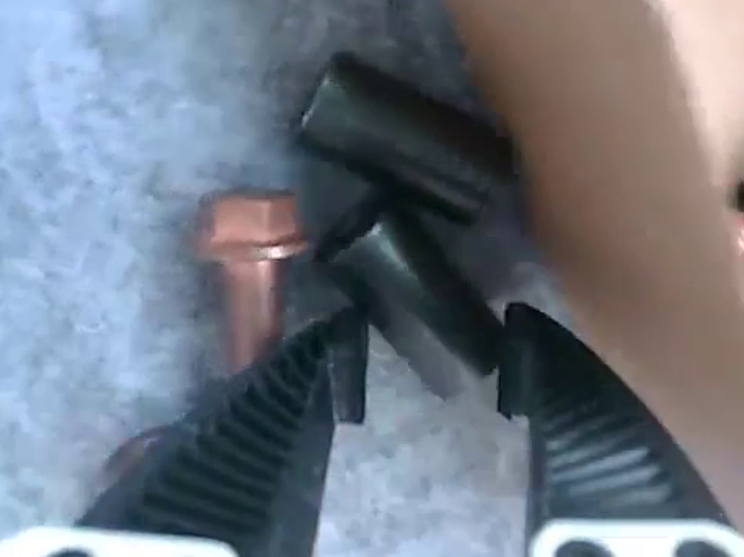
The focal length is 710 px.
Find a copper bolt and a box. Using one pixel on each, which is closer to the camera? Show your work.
Copper bolt: pixel (248, 232), depth ≈ 10.5 cm
Box: pixel (725, 22), depth ≈ 13.7 cm
Comparison: 10.5 < 13.7
Closer: copper bolt
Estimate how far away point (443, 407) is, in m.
0.13
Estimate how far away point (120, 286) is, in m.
0.12
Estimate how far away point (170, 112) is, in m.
0.12
